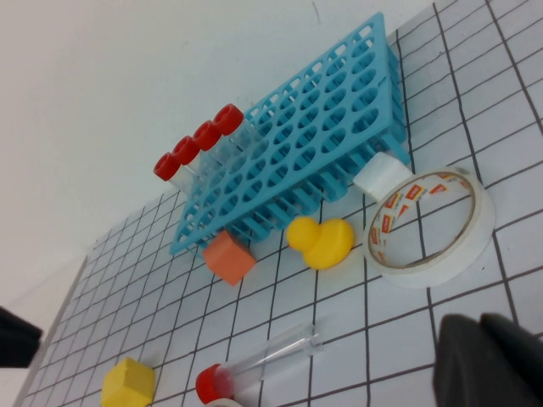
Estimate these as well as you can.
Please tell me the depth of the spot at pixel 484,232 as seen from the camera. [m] 0.325 meters
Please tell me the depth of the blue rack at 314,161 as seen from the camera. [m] 0.437 meters
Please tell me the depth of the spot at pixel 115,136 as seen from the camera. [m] 0.753 meters
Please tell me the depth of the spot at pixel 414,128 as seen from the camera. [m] 0.454 meters
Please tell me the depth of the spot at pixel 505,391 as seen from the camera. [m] 0.081 meters
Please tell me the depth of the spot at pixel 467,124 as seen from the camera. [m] 0.410 meters
